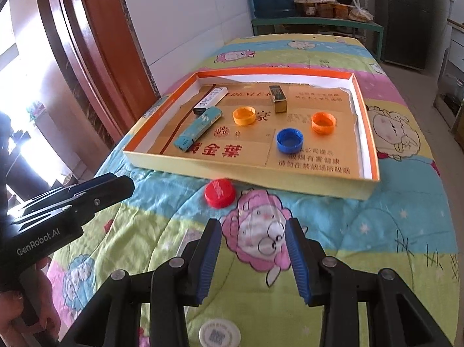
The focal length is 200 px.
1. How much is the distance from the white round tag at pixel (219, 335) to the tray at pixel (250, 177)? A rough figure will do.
I'd say 14 centimeters.
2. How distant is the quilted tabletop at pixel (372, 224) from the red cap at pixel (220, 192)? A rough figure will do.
15 centimeters or so.
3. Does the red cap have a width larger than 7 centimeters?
no
